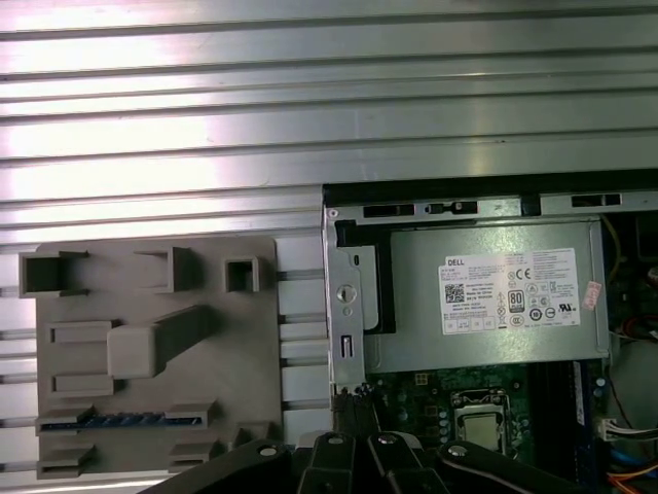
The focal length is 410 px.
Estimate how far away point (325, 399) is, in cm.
37.4
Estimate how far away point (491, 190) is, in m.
0.21
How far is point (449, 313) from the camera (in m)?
0.22
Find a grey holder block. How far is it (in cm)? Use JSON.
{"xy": [140, 349], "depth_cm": 22.9}
